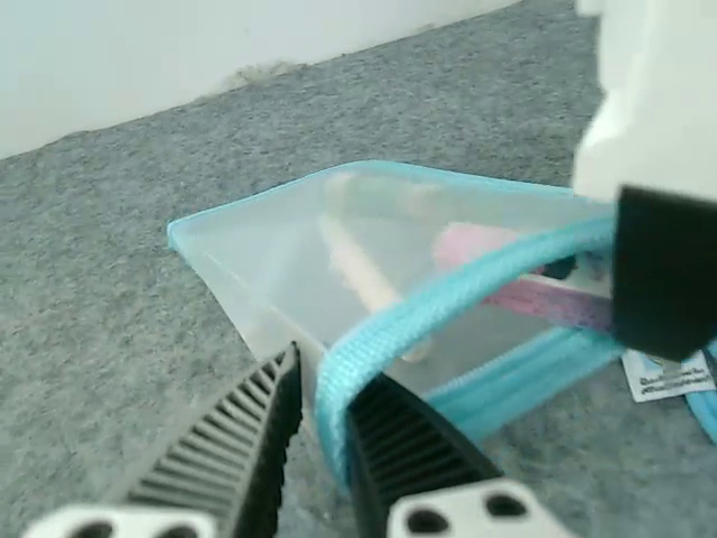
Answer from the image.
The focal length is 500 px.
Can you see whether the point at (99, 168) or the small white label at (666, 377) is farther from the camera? The point at (99, 168).
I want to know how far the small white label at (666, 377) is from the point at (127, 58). 16.2 inches.
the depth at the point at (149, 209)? 12.9 inches.
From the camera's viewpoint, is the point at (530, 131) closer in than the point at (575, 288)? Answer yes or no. No.
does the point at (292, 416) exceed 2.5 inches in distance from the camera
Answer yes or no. Yes.
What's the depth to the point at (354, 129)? 14.2 inches.
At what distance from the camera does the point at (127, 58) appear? 15.5 inches.
